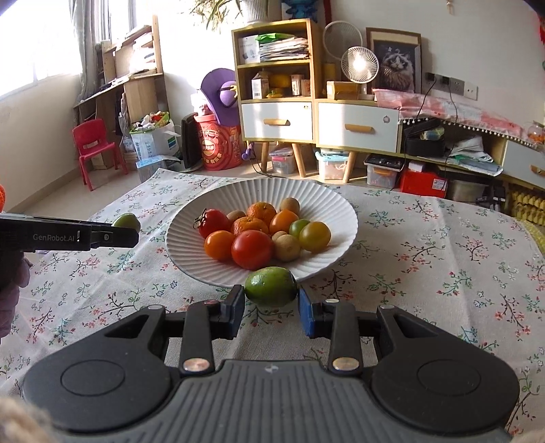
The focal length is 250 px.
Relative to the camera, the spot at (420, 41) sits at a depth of 79.8cm.
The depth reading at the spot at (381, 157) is 105.6cm.
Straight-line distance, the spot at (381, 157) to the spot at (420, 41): 67.1cm.
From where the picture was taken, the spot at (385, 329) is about 7.3cm away.
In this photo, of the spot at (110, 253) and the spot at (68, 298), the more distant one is the spot at (110, 253).
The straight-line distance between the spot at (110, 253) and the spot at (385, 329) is 35.5cm.
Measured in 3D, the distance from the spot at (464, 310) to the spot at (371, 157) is 102.4cm.
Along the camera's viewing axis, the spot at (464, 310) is 17.7cm out.
